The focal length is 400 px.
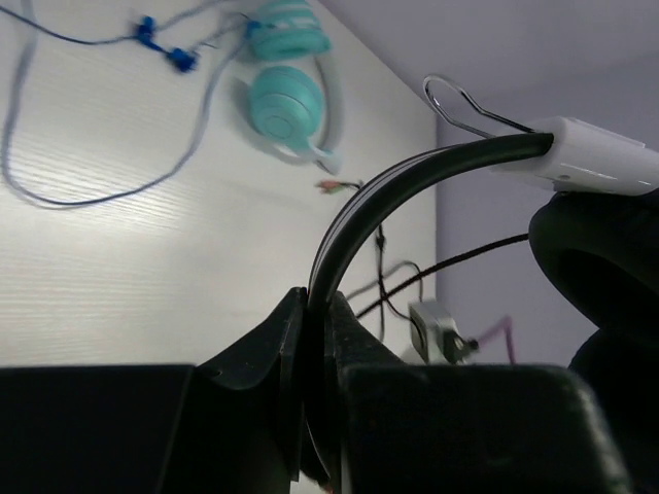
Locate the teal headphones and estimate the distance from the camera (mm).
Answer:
(282, 103), 420 mm

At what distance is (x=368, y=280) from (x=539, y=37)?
0.490 metres

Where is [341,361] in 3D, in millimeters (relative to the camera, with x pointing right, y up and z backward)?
(2, -22, -80)

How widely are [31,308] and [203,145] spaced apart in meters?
0.211

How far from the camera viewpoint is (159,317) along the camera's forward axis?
363 mm

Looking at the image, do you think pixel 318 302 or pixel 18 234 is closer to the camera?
pixel 318 302

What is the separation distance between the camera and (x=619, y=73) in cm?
70.8

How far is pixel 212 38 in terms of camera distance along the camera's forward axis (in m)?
0.425

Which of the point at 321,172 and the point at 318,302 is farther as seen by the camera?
the point at 321,172

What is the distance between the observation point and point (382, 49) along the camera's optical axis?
0.699 m

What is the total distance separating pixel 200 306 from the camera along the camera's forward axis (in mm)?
398

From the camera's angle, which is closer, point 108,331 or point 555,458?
point 555,458

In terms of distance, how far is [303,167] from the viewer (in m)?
0.533

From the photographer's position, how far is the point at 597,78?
727mm

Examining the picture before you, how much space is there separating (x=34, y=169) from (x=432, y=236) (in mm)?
709

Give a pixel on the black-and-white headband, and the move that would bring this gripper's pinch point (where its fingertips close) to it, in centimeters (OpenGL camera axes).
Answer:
(411, 175), offset (2.8, 3.8, 3.7)

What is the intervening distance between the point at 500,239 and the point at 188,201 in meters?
0.627

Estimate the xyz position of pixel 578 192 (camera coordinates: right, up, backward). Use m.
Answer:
(0.082, 0.020, -0.133)

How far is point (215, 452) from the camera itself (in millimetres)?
47
